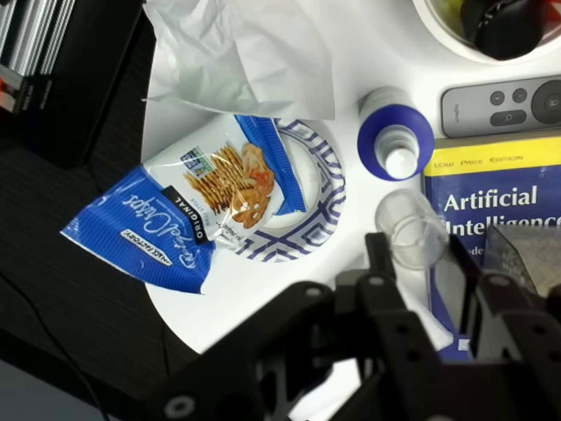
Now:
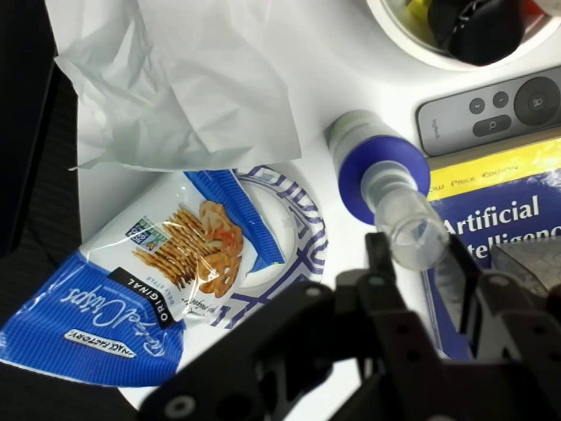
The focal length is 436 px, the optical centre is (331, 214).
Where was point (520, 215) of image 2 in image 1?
[518, 201]
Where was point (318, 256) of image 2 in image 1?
[335, 208]
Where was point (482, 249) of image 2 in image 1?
[479, 226]
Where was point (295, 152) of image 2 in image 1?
[330, 114]
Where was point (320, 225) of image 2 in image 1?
[341, 181]
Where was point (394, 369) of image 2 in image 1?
on the gripper
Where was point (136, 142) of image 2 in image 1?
[199, 85]
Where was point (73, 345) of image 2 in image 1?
[126, 242]
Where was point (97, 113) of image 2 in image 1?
[169, 57]
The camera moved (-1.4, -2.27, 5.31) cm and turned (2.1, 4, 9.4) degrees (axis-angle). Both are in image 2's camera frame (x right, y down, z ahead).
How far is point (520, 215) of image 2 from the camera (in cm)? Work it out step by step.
Same point in image 1: (518, 201)
Lens distortion: small
Corrected for the turn = (518, 201) rotated by (-2.1, -4, -9.4) degrees = (480, 190)
Shift in x = 480 - 520 = -40 px
Pixels from centre = 480 - 331 = 149 px
Depth = (focal length * move right - pixels from centre * move ahead) / shift = (436 * (-1.4) - 149 * 5.31) / (-40) = (-610.4 - 791.19) / (-40) = -1401.59 / (-40) = 35.0 cm
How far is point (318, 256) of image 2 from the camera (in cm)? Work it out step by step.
Same point in image 1: (335, 208)
Lens distortion: small
Corrected for the turn = (335, 208) rotated by (-2.1, -4, -9.4) degrees = (305, 226)
Shift in y = 226 - 256 = -30 px
Pixels from centre = 226 - 214 = 12 px
Depth = (focal length * move down - pixels from centre * move ahead) / shift = (436 * (-2.27) - 12 * 5.31) / (-30) = (-989.72 - 63.72) / (-30) = -1053.44 / (-30) = 35.1 cm
